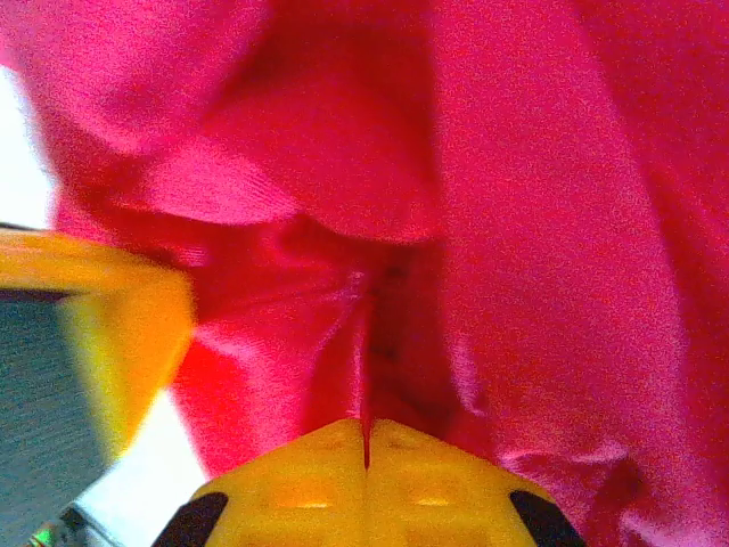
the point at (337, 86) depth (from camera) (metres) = 0.101
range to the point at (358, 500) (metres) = 0.061
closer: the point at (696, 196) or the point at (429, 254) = point at (696, 196)
